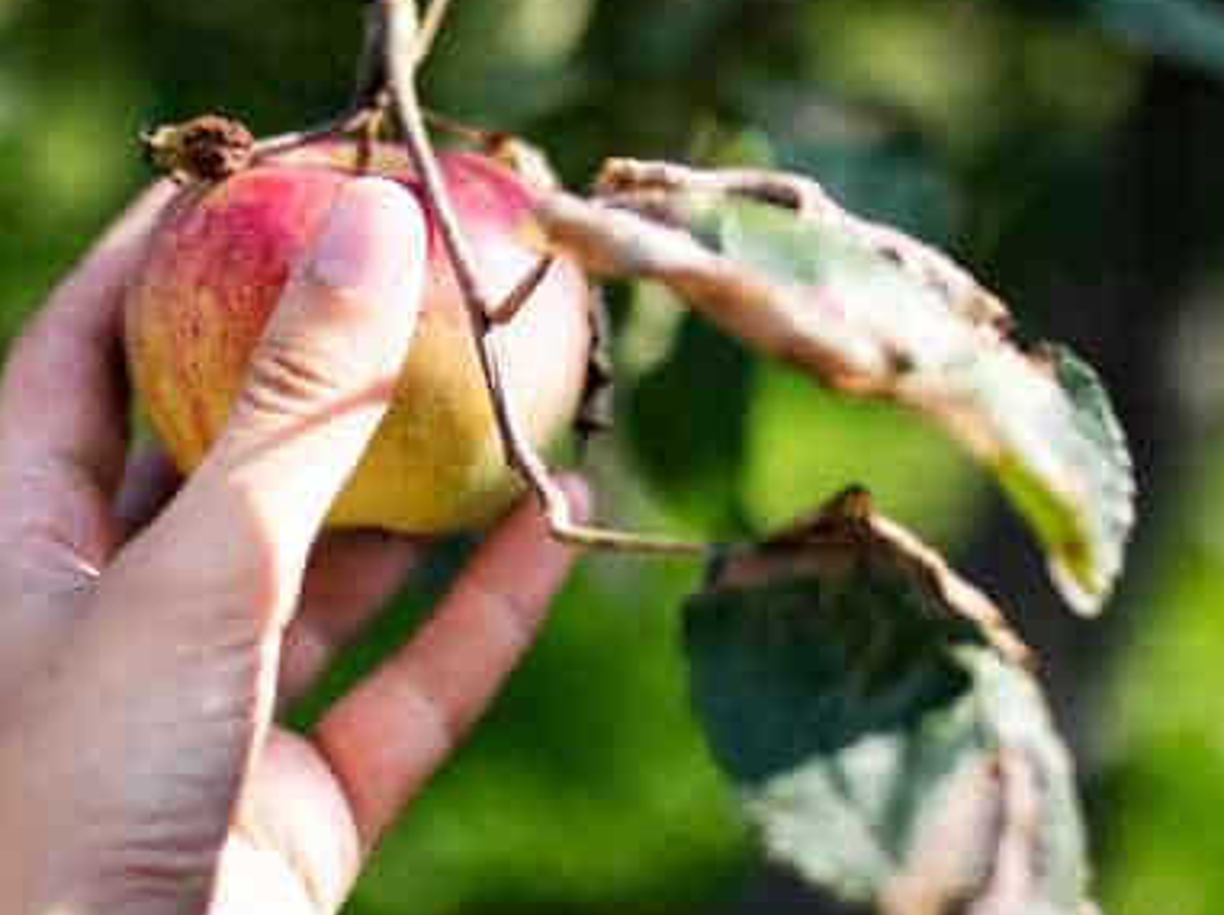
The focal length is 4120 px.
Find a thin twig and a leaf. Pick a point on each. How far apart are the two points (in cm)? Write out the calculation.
Thin twig: at (480, 316), depth: about 56.0 cm
Leaf: at (872, 335), depth: about 52.1 cm
Gap in the image plane: about 5.0 cm
Depth gap = 56.0 - 52.1 = 3.9 cm
Total distance = sqrt(gap in the image plane^2 + depth gap^2) = sqrt(5.0^2 + 3.9^2) = 6.3 cm
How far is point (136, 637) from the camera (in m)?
0.616
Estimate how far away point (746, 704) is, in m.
0.550
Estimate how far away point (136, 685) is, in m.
0.616
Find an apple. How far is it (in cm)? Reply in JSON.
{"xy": [438, 374], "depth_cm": 64.0}
